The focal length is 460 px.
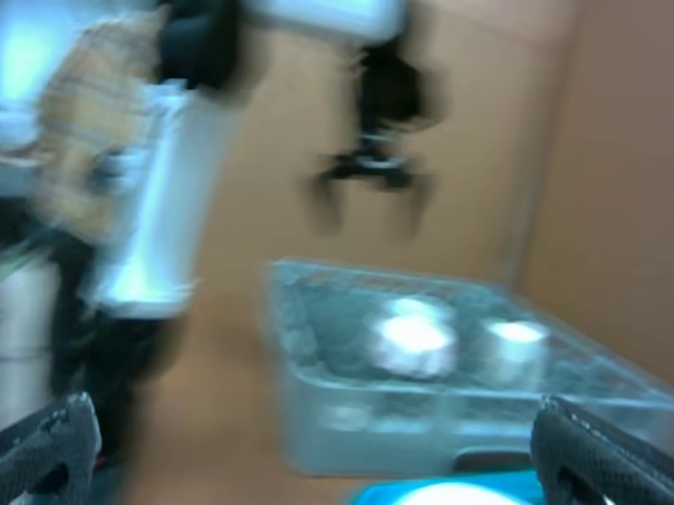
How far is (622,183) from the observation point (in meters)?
0.784

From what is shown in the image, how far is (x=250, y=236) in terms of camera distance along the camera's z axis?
896 mm

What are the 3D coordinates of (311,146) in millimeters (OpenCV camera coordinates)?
(-51, -205, 879)

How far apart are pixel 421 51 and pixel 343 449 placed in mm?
742

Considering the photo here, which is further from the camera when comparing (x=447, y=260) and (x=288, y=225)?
(x=447, y=260)

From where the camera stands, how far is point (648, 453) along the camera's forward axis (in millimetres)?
69

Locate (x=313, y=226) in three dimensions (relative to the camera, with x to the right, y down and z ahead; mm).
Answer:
(-48, -52, 917)

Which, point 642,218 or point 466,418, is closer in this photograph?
point 466,418

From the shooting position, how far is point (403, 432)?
1.650ft

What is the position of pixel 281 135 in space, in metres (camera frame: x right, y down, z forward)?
(-0.106, -0.223, 0.861)

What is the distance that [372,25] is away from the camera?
0.463m

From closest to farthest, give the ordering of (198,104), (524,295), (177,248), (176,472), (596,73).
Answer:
1. (198,104)
2. (177,248)
3. (176,472)
4. (596,73)
5. (524,295)

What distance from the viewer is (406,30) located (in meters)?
0.509

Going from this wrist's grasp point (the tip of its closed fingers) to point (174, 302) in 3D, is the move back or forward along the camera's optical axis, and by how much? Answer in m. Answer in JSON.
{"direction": "forward", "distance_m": 0.313}

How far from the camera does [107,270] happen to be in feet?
1.250

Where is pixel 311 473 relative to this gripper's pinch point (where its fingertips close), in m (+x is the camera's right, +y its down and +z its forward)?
(-0.023, 0.201, 0.389)

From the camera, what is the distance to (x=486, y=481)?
0.498 meters

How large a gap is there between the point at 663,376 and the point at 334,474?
52.3cm

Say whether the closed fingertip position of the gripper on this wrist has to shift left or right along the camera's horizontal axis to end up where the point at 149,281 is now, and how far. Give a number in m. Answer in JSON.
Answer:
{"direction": "left", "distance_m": 0.158}

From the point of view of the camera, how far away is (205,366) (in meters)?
0.643

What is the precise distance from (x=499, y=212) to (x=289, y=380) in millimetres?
697

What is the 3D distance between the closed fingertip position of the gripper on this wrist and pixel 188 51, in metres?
0.334

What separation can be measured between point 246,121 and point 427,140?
365 mm

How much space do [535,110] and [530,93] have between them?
37mm

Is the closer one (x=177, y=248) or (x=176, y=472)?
(x=177, y=248)

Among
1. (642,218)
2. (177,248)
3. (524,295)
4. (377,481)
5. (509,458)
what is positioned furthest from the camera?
(524,295)

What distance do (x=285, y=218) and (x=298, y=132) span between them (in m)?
0.167
